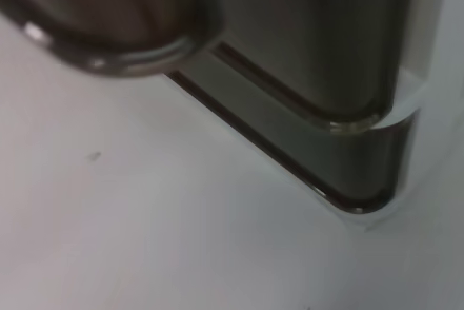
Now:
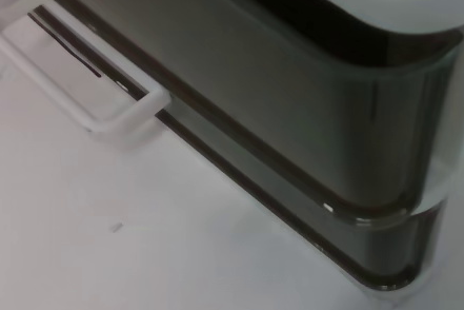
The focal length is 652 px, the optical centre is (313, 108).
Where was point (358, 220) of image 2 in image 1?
[331, 125]
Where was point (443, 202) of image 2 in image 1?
[415, 116]
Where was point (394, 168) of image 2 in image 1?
[364, 68]
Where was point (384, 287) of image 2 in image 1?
[358, 209]
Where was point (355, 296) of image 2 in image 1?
[330, 221]
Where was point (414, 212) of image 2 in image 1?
[384, 120]
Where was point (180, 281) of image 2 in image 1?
[158, 207]
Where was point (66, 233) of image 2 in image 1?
[44, 162]
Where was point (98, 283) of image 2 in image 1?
[76, 209]
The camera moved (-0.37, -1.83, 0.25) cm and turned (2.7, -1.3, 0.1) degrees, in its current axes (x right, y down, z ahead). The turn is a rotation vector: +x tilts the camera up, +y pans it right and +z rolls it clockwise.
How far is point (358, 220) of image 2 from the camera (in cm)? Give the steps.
Same point in image 1: (331, 125)
Lens distortion: small
Without the rotation = (331, 125) rotated by (-2.7, 1.3, -0.1) degrees = (346, 156)
Disparity in y = 156 - 220 = -64 px
Pixels from centre = 156 - 108 = 48 px
Depth = (focal length · move down - pixels from centre · move ahead) / disparity = (652 · (-1.83) - 48 · 0.25) / (-64) = (-1193.16 - 12) / (-64) = -1205.16 / (-64) = 18.8 cm
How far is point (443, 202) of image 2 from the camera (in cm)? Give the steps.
Same point in image 1: (415, 116)
Lens distortion: small
Without the rotation = (415, 116) rotated by (-2.7, 1.3, -0.1) degrees = (430, 147)
Disparity in y = 147 - 202 = -55 px
Pixels from centre = 147 - 108 = 39 px
Depth = (focal length · move down - pixels from centre · move ahead) / disparity = (652 · (-1.83) - 39 · 0.25) / (-55) = (-1193.16 - 9.75) / (-55) = -1202.91 / (-55) = 21.9 cm
